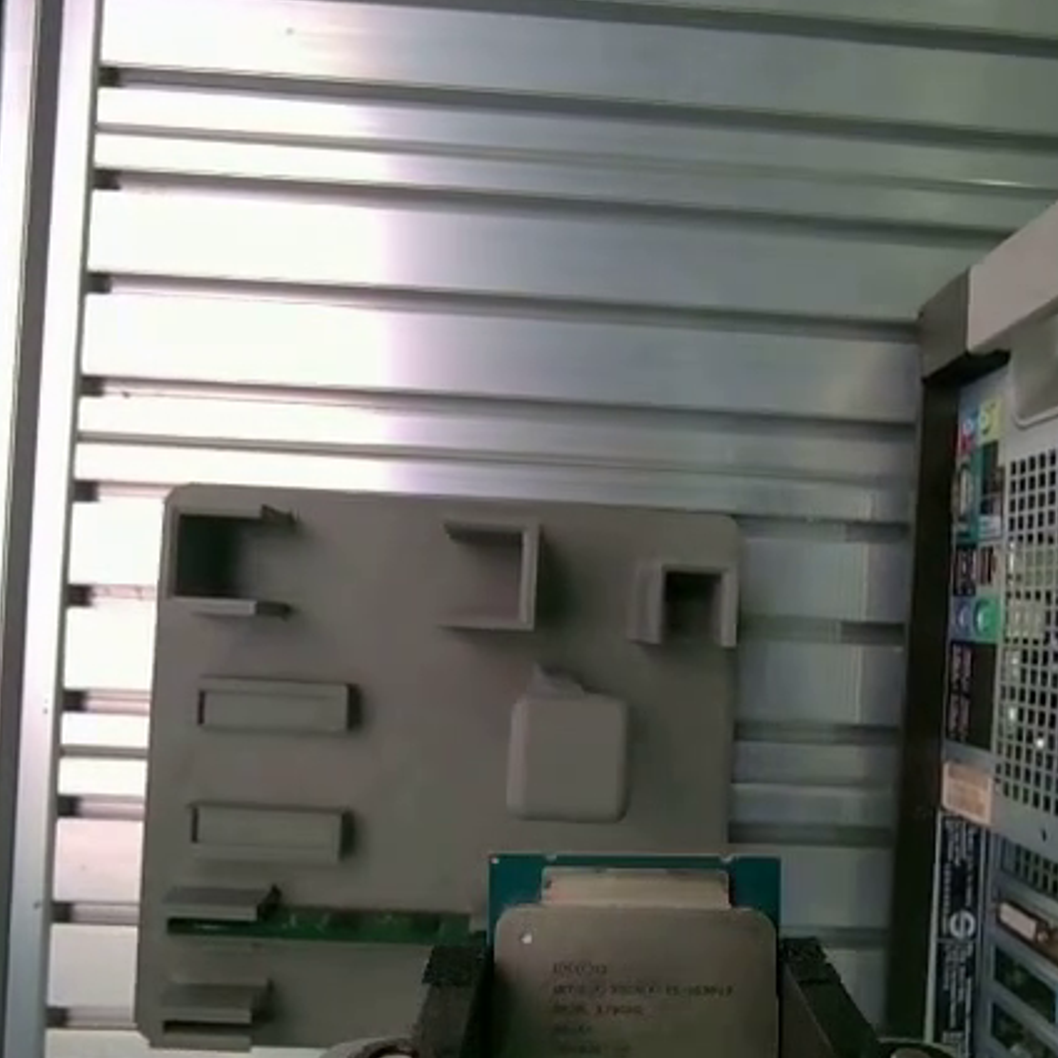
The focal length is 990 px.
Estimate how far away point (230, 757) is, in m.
0.368
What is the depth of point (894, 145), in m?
0.389
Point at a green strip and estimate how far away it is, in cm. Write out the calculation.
Pixel: (285, 922)
Opposite edges: (173, 919), (467, 930)
Size in pixels = √((467 − 173)² + (930 − 919)²) = 294 px
True size ≈ 10.3 cm
Distance = focal length × true size / size in pixels = 990 × 10.3 / 294 = 34.7 cm
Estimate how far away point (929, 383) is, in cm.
37.0
